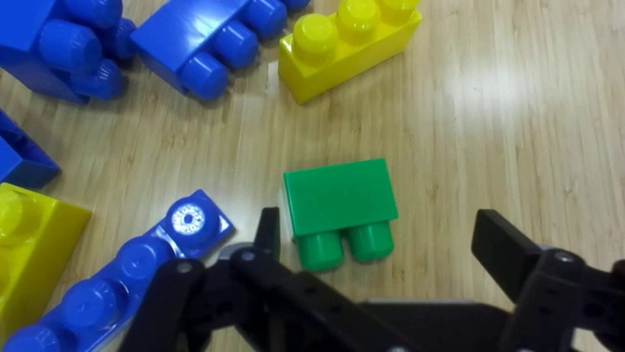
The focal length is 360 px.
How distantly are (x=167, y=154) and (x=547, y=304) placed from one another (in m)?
0.23

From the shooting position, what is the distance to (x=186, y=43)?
0.759 ft

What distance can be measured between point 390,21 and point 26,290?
267mm

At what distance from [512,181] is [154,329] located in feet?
0.83

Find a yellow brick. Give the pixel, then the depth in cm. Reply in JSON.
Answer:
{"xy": [341, 54], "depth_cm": 23.2}

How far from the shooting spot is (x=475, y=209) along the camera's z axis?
0.827ft

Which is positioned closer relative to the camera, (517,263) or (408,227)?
(517,263)

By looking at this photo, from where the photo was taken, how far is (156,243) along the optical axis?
195mm

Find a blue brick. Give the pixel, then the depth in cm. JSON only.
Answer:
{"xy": [195, 39], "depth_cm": 23.3}

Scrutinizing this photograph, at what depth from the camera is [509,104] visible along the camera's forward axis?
274 mm

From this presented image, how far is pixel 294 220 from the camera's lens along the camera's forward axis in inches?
8.01

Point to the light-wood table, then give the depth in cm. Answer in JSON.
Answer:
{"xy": [439, 127], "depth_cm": 26.4}

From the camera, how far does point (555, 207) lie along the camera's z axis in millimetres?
257

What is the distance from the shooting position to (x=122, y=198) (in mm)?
235

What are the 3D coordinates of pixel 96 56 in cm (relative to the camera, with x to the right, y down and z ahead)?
(-12.7, -7.1, 21.1)

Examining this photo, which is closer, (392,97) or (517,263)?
(517,263)

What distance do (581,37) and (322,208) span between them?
0.872 ft

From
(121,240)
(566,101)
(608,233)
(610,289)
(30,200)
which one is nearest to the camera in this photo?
(610,289)

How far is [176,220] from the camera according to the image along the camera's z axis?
0.20 m

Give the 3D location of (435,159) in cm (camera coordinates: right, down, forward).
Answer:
(8.9, -1.3, 25.8)

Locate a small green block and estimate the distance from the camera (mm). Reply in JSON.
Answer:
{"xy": [341, 197], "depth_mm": 207}
